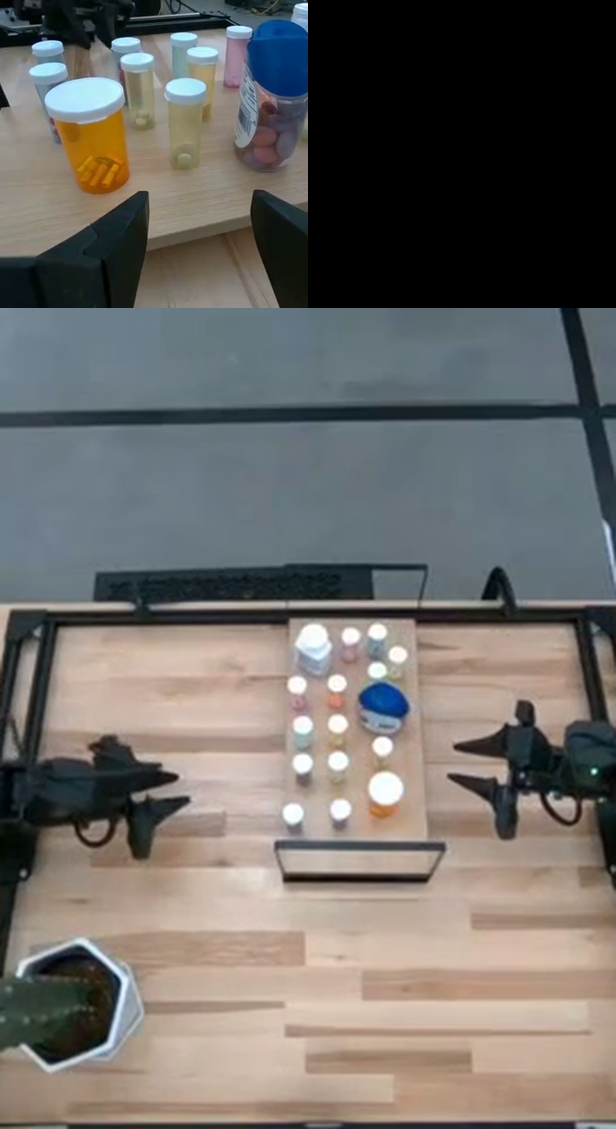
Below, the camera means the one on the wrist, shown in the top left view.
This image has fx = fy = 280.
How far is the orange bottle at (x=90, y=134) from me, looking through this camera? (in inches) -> About 6.6 in from the camera.
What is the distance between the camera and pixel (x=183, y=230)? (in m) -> About 0.170 m from the camera.
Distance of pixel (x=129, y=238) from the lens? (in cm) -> Approximately 7.7 cm.
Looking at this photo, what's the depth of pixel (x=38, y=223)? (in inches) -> Approximately 7.1 in.
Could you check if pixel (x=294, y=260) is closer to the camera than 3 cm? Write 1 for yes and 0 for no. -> 0
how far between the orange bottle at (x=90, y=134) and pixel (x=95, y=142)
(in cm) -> ~0.7 cm
